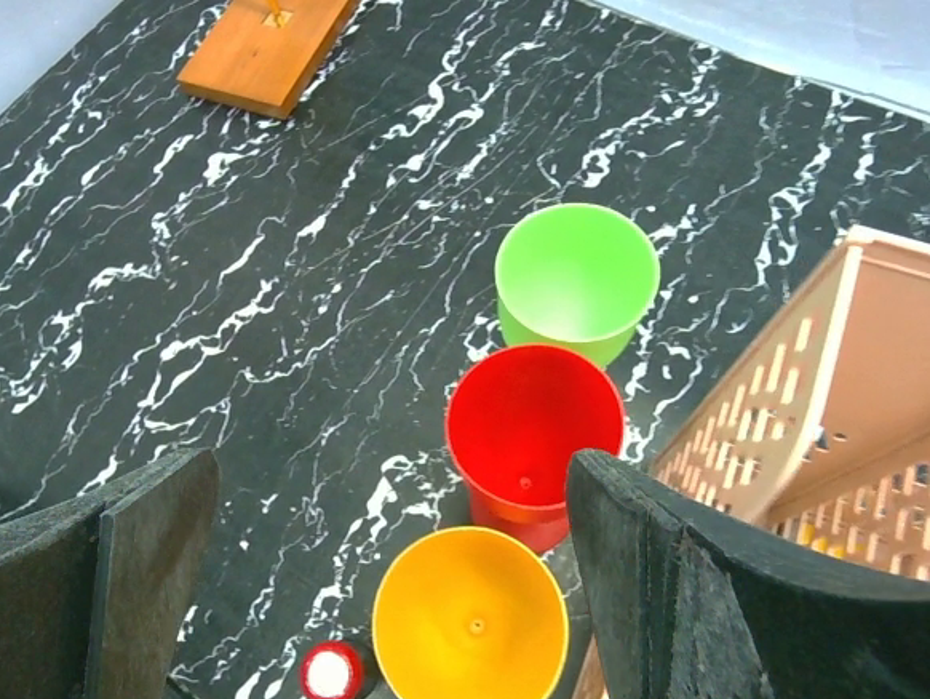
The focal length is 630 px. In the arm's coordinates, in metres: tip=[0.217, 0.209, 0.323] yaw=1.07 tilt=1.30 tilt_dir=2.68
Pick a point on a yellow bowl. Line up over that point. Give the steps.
Yellow bowl: at (470, 615)
Going straight down, the gripper lands at: (448, 572)
Gap right in the image ~ 0.009 m
Gap up in the image ~ -0.016 m
Image right, in the arm's axes = (cos(yaw), sin(yaw)) = (cos(1.07), sin(1.07)) = (0.480, 0.877)
Image up, in the arm's axes = (-sin(yaw), cos(yaw)) = (-0.877, 0.480)
Move = gap right * image right + gap up * image up = 0.009 * (0.480, 0.877) + (-0.016) * (-0.877, 0.480) = (0.018, 0.000) m
New position = tip + move = (0.217, 0.209) + (0.018, 0.000) = (0.235, 0.209) m
Length of the move = sqrt(0.018**2 + 0.000**2) = 0.018 m
Lined up before the move (within 0.02 m)? 0.018 < 0.02, so yes
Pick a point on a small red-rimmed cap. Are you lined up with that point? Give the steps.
Small red-rimmed cap: at (331, 671)
Going straight down, the gripper lands at: (448, 572)
Gap right in the image ~ -0.069 m
Gap up in the image ~ -0.045 m
Image right, in the arm's axes = (cos(yaw), sin(yaw)) = (cos(1.07), sin(1.07)) = (0.480, 0.877)
Image up, in the arm's axes = (-sin(yaw), cos(yaw)) = (-0.877, 0.480)
Move = gap right * image right + gap up * image up = -0.069 * (0.480, 0.877) + (-0.045) * (-0.877, 0.480) = (0.006, -0.082) m
New position = tip + move = (0.217, 0.209) + (0.006, -0.082) = (0.223, 0.127) m
Length of the move = sqrt(0.006**2 + (-0.082)**2) = 0.082 m
Lined up (within 0.02 m)? 0.082 >= 0.02, so no
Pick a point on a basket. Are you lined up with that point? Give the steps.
Basket: at (807, 443)
Going straight down, the gripper lands at: (448, 572)
Gap right in the image ~ 0.114 m
Gap up in the image ~ 0.011 m
Image right, in the arm's axes = (cos(yaw), sin(yaw)) = (cos(1.07), sin(1.07)) = (0.480, 0.877)
Image up, in the arm's axes = (-sin(yaw), cos(yaw)) = (-0.877, 0.480)
Move = gap right * image right + gap up * image up = 0.114 * (0.480, 0.877) + 0.011 * (-0.877, 0.480) = (0.045, 0.105) m
New position = tip + move = (0.217, 0.209) + (0.045, 0.105) = (0.262, 0.314) m
Length of the move = sqrt(0.045**2 + 0.105**2) = 0.114 m
Lined up (within 0.02 m)? 0.114 >= 0.02, so no
